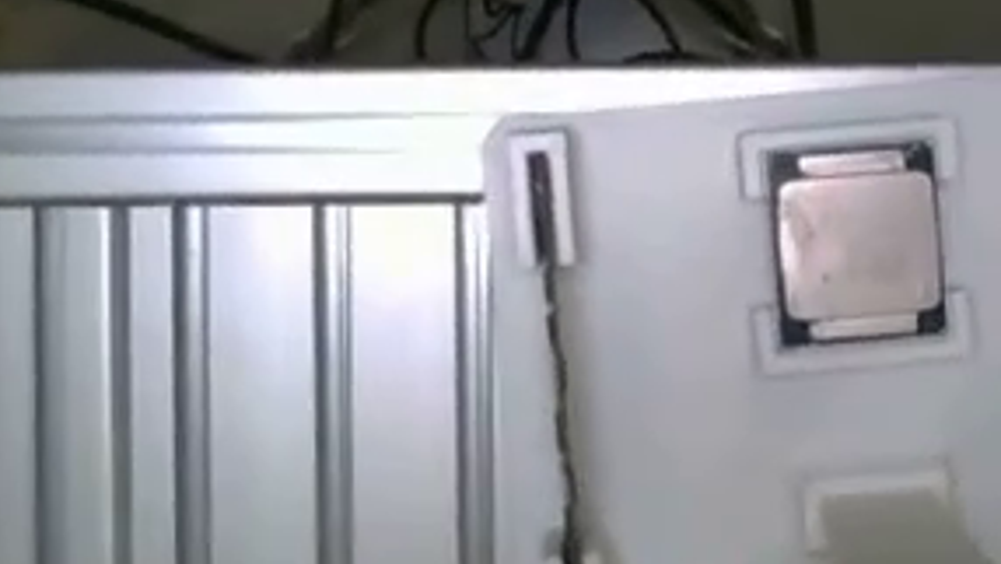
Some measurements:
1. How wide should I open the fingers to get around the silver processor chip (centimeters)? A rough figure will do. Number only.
4
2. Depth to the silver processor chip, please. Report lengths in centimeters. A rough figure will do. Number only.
37
